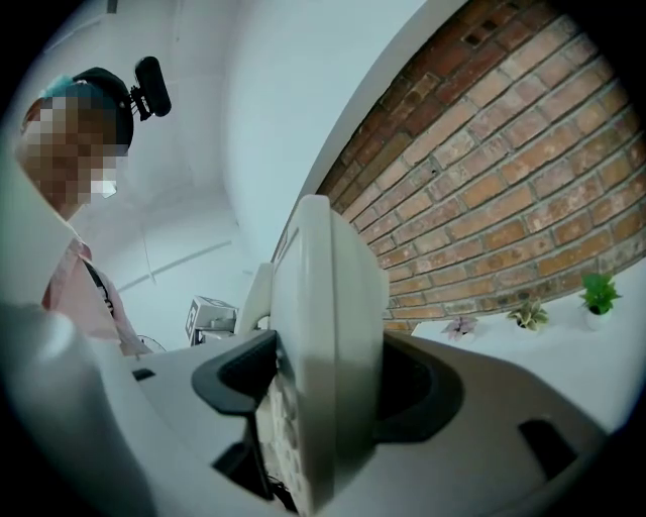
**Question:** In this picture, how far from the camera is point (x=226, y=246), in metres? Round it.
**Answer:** About 1.99m

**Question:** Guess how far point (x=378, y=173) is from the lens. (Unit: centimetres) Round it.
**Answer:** About 44cm

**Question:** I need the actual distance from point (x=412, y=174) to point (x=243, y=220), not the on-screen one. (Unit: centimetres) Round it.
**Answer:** About 181cm

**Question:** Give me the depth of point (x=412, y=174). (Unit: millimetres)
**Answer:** About 358mm

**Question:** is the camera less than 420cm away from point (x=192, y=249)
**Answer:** Yes

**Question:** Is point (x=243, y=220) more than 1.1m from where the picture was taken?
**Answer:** Yes

